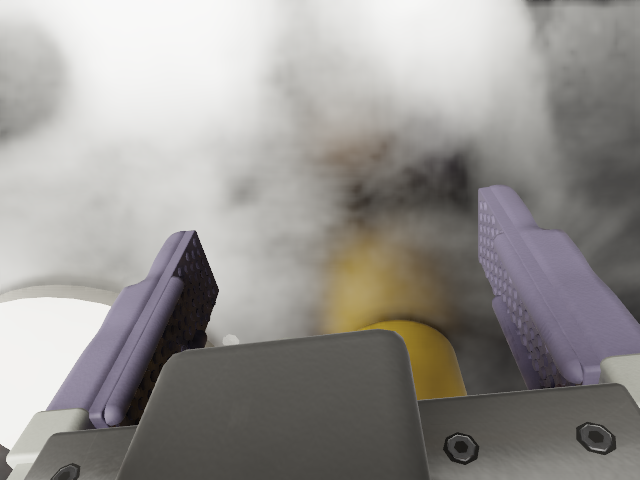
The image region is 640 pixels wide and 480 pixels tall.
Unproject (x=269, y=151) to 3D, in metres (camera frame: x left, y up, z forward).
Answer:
(0.019, 0.033, 0.171)

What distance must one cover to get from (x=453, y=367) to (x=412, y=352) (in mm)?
21

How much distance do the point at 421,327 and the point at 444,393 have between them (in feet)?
0.116

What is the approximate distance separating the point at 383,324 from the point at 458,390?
0.042 metres

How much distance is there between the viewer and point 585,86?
6.05 inches

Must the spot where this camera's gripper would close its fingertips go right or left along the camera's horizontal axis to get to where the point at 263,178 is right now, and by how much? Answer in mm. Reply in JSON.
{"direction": "left", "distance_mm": 28}

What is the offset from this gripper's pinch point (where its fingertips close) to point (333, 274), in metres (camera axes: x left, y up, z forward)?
(0.000, -0.014, 0.043)

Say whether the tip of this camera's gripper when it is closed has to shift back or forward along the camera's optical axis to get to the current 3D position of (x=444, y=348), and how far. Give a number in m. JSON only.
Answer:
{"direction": "forward", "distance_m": 0.046}

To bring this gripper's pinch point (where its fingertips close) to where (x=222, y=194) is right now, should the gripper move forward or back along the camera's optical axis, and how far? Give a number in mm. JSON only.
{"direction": "forward", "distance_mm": 23}

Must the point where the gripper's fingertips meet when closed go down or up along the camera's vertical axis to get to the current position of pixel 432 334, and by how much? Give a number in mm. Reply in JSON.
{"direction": "down", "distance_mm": 42}

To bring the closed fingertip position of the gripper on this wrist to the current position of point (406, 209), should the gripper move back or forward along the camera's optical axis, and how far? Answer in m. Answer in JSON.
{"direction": "forward", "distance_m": 0.024}

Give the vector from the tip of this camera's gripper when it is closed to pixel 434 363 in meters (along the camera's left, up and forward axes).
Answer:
(-0.042, -0.051, 0.033)

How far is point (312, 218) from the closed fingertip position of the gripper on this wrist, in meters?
0.031

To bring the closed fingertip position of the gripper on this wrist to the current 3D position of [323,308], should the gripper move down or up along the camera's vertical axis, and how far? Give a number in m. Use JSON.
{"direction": "down", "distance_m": 0.031}

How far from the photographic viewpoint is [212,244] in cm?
19.5

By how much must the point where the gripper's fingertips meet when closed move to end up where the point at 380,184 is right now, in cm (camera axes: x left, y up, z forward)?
(-1.7, 2.3, 1.8)

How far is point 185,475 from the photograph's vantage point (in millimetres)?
43

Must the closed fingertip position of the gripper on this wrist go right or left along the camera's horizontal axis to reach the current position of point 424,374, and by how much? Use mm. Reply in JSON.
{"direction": "right", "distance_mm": 36}

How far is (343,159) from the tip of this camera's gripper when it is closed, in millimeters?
34

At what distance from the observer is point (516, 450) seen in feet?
0.202
